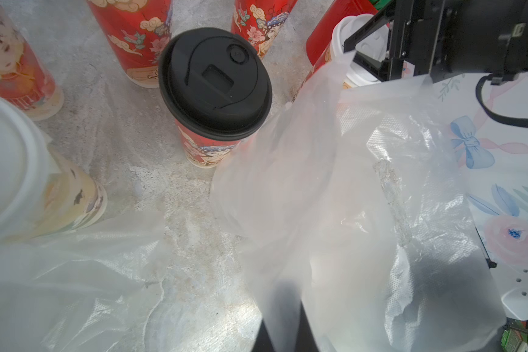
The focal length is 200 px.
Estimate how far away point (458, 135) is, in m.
0.57
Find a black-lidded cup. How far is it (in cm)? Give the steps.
Pixel: (214, 79)
Edges: (170, 110), (266, 71)
Size in pixels = sqrt((266 - 170)**2 + (110 - 71)**2) = 104 px
Real size ~ 8.0 cm
Depth = focal length * real size / size in pixels = 200 * 8.0 / 104 = 15.4 cm
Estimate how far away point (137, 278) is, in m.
0.25
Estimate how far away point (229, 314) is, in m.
0.29
